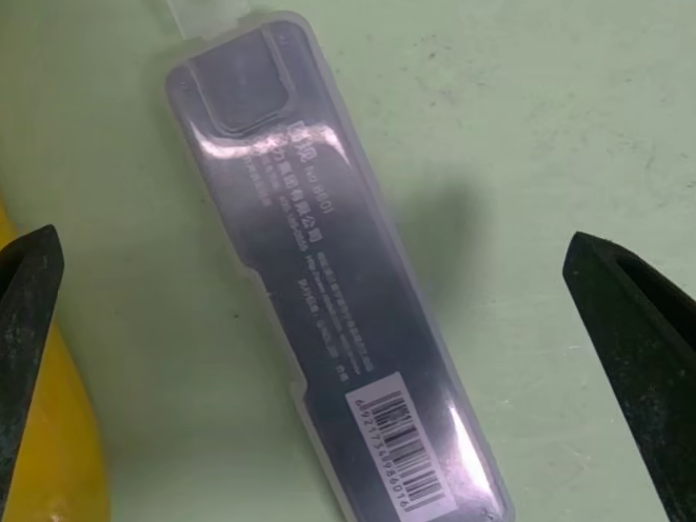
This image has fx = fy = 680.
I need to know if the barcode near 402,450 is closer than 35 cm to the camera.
yes

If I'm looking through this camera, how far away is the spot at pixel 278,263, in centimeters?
14.7 cm

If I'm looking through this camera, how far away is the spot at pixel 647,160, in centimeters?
16.7 cm

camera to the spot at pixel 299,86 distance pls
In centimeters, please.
14.5 cm

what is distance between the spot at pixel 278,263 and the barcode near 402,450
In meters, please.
0.050 m

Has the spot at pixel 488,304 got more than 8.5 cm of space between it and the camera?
yes

